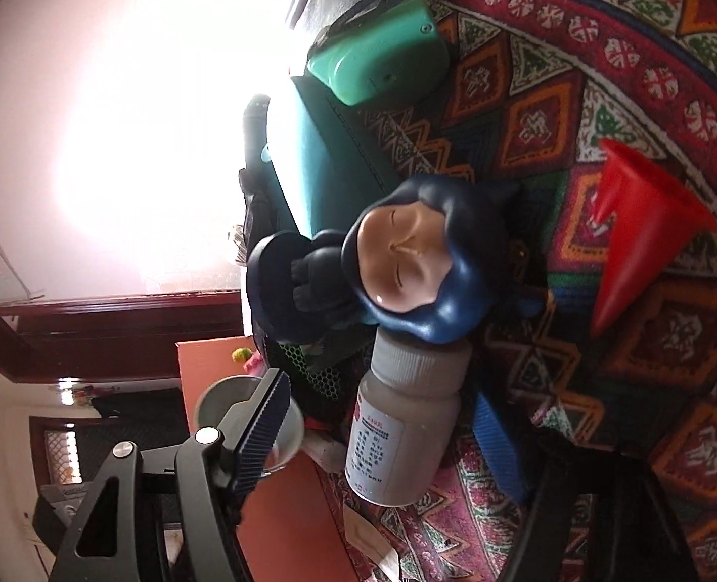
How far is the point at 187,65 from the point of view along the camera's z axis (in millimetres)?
356

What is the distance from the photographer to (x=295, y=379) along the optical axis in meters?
0.194

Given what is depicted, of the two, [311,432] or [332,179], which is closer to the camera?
[332,179]

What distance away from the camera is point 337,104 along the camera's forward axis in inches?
5.61

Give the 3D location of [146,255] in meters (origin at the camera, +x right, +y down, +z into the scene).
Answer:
(-0.569, -0.092, 0.691)

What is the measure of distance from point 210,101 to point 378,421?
0.575 meters

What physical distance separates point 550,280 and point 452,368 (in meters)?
0.041

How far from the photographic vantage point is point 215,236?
2.378ft

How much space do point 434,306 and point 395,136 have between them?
100 mm

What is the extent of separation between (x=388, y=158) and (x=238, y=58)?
17.79 inches

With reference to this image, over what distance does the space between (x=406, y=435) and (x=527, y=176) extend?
0.096 metres

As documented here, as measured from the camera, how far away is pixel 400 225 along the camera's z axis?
0.276 ft

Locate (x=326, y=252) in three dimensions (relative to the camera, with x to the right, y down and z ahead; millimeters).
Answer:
(-11, -13, 106)

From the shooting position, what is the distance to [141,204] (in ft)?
1.823

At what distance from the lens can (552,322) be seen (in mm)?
81

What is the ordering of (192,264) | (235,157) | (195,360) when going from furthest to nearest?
(192,264) > (235,157) > (195,360)

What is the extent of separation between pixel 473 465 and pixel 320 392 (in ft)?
0.360

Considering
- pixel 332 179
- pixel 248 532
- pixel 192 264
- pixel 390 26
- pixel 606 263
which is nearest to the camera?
pixel 606 263

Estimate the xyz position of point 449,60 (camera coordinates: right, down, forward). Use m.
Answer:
(0.037, -0.097, 0.100)

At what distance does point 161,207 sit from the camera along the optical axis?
0.587 meters

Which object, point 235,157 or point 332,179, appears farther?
point 235,157

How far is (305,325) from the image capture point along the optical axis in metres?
0.120

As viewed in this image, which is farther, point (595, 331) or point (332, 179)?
point (332, 179)
